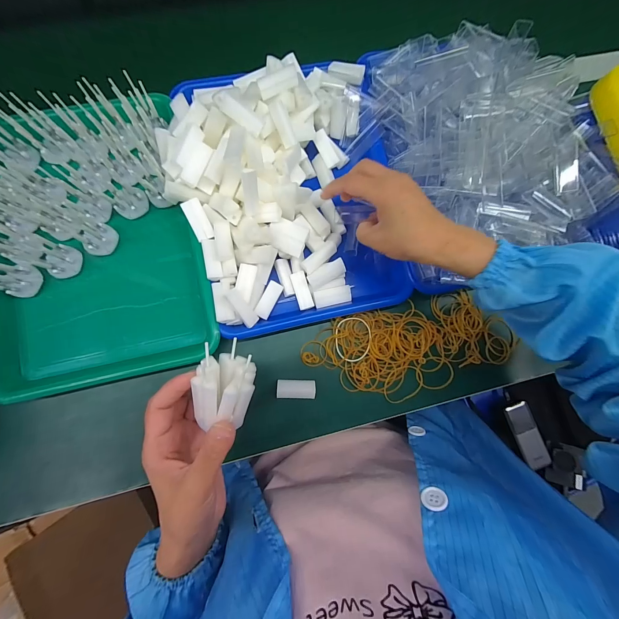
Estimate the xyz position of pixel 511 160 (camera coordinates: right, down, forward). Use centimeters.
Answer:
(22.1, -16.3, 31.9)

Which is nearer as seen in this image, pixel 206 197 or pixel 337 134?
pixel 206 197

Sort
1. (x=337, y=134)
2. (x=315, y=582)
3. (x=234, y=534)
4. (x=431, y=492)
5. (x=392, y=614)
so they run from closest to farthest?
(x=392, y=614)
(x=315, y=582)
(x=431, y=492)
(x=234, y=534)
(x=337, y=134)

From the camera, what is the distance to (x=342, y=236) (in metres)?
0.367

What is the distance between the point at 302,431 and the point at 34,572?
39.8 cm

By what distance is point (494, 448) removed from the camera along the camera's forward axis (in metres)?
0.318

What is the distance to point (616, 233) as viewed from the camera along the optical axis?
1.106 ft

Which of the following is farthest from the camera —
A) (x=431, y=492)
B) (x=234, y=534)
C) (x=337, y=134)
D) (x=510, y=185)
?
(x=337, y=134)

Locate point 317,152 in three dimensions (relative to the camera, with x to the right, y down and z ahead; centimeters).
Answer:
(1.1, -20.3, 37.8)

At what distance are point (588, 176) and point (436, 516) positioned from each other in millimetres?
388

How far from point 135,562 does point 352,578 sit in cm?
20.3

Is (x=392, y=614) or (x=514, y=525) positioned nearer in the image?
(x=392, y=614)

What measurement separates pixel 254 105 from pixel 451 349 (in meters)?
0.377

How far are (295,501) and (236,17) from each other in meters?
0.885

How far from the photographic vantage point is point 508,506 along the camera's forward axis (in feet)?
0.777

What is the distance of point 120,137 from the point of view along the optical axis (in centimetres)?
35.1

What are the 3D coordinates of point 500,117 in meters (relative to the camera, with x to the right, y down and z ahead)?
(0.205, -0.206, 0.312)

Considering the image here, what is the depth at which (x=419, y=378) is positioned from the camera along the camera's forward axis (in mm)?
362

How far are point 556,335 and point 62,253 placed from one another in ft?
1.629

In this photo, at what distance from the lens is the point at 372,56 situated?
0.380 m

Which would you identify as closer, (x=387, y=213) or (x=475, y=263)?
(x=475, y=263)

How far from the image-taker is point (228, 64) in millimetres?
661

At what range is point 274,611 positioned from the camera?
0.195 metres
